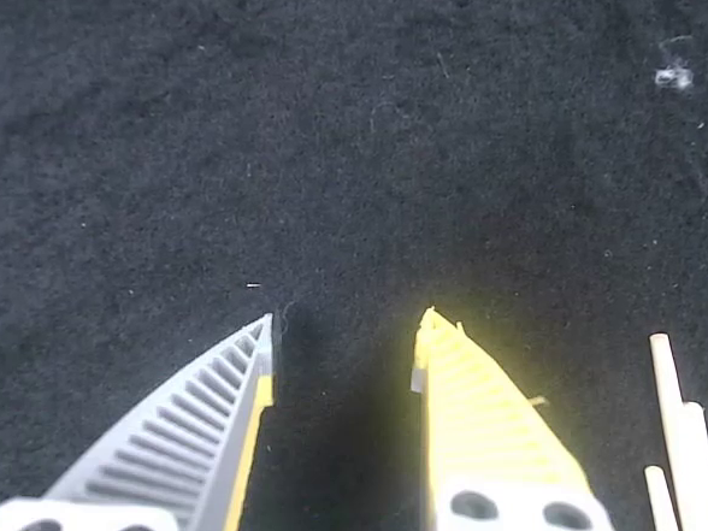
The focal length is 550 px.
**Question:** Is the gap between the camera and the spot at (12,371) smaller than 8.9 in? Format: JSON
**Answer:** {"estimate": true}

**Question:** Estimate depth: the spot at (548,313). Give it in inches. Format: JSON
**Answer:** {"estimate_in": 5.8}

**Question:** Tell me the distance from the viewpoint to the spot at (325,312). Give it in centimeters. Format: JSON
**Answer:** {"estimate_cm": 13.2}

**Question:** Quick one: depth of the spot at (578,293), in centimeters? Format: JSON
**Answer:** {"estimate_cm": 14.7}

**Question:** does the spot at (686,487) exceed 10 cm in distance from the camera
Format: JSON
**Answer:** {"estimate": true}

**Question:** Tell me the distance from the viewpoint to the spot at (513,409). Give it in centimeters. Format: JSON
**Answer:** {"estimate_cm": 9.5}

